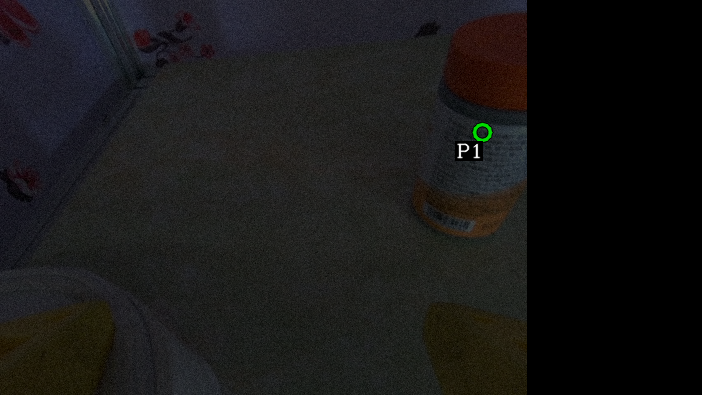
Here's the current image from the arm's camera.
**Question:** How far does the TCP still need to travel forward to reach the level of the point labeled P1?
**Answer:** 7cm.

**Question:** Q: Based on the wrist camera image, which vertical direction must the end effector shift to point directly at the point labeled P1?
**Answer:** Up.

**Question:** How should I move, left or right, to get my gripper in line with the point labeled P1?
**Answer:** Right.

